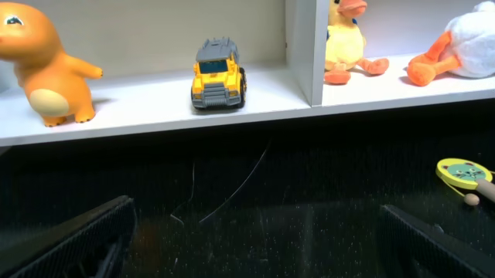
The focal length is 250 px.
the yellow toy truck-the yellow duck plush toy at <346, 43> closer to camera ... yellow toy truck
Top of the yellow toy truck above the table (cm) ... 15.9
